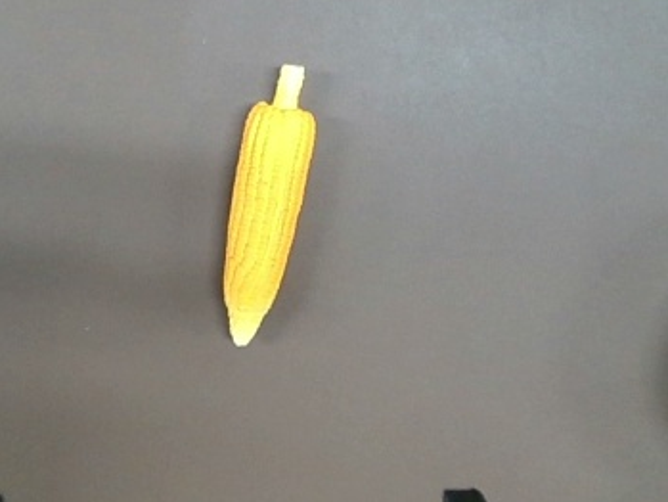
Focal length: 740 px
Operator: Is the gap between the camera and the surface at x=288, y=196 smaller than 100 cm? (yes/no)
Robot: Yes
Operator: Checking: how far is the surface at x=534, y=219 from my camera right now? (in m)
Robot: 0.567 m
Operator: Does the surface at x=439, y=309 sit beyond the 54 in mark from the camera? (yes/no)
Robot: No
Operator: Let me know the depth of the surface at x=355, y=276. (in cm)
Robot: 57.3 cm
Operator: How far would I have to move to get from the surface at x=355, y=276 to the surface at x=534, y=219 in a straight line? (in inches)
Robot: 5.6 in
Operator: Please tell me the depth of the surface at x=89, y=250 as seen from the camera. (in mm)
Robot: 562 mm
